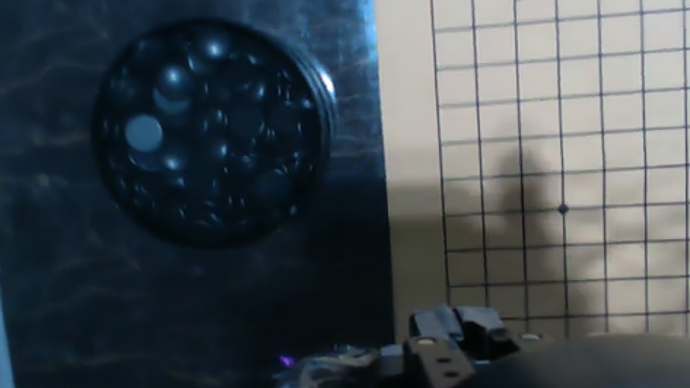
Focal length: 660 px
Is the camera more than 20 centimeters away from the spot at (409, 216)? Yes
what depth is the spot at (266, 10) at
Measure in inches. 15.6 inches
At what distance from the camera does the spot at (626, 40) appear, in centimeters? 38.4 centimeters
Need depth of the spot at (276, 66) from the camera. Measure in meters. 0.355 meters
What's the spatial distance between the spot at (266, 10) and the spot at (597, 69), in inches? 7.8 inches
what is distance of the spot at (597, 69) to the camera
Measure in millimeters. 388 millimeters
